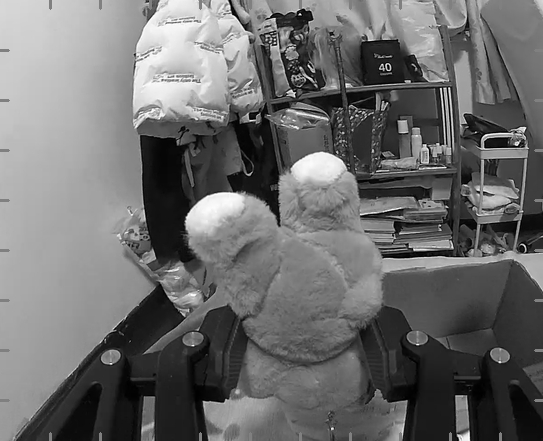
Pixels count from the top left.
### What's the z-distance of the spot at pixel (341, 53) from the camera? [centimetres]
approximately 86.4 cm

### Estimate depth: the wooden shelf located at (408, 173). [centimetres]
approximately 93.9 cm

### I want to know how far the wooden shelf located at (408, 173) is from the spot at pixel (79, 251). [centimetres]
approximately 123.3 cm

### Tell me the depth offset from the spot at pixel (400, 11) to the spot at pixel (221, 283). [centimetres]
approximately -65.3 cm

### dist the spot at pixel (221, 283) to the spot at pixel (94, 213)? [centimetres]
approximately 106.1 cm

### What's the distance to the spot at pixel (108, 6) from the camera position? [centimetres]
approximately 83.0 cm

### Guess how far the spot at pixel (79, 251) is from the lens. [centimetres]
approximately 85.9 cm

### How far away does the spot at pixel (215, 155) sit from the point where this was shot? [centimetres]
approximately 102.2 cm

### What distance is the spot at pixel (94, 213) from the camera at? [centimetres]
approximately 92.3 cm

